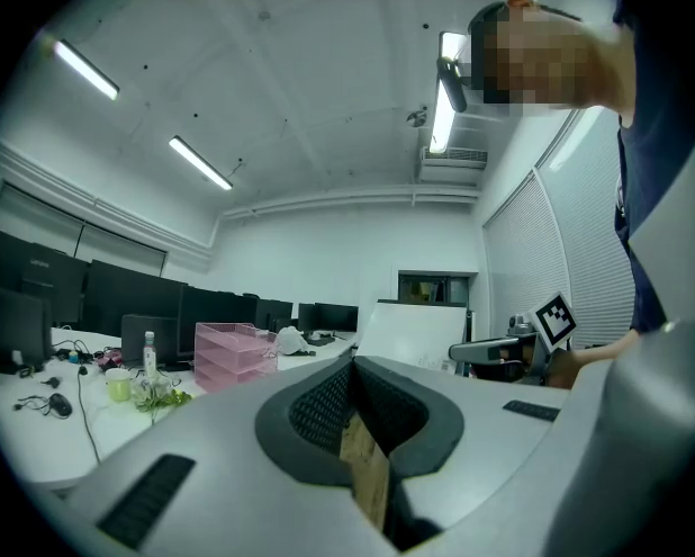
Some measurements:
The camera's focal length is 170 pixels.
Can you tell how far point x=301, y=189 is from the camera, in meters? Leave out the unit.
3.068

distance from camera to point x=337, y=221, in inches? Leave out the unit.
110.8

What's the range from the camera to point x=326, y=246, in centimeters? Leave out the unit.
275.8

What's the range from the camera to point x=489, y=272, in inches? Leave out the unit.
72.5

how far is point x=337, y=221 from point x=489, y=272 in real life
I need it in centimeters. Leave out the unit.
243.4

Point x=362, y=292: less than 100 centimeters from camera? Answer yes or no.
No

